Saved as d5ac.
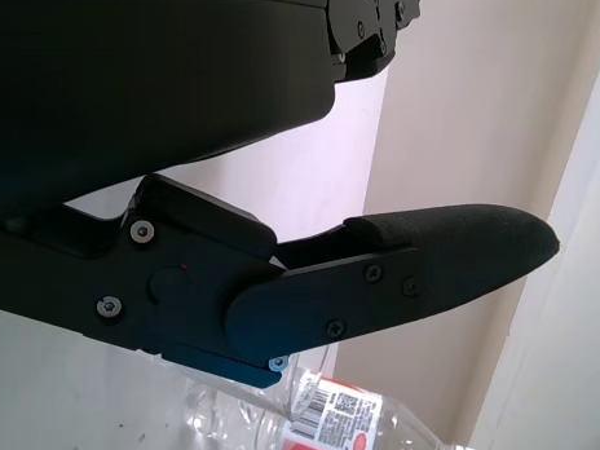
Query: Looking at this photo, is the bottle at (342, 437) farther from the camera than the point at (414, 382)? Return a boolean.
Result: false
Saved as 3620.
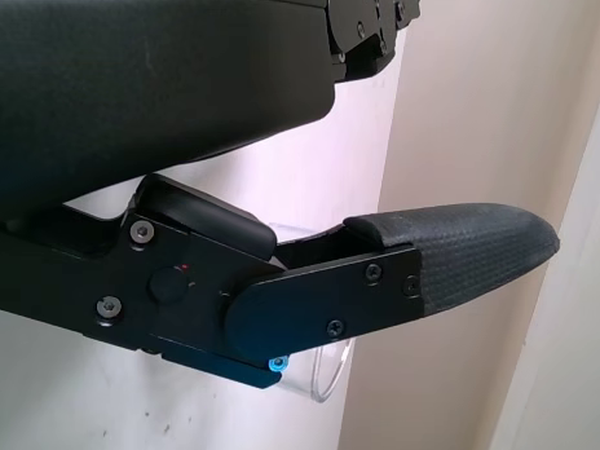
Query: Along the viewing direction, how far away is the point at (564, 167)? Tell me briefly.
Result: 62.9 centimeters from the camera.
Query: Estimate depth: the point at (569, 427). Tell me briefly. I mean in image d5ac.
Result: Close to 66.3 centimeters.
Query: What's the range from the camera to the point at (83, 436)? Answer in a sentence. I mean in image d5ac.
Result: That's 18.7 centimeters.
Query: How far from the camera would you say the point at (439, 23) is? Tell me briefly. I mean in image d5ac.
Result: 50.2 centimeters from the camera.
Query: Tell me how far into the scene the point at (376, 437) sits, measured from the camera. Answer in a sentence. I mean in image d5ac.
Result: I'd estimate 23.8 centimeters.
